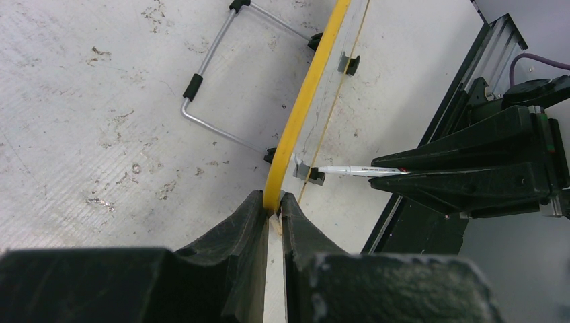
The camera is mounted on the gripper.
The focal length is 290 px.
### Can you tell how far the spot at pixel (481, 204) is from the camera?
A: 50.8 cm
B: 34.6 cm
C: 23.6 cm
C

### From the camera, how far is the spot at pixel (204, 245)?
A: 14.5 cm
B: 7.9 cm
B

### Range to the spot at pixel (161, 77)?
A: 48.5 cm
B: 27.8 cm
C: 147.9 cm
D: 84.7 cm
B

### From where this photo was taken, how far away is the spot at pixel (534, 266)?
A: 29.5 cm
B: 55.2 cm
B

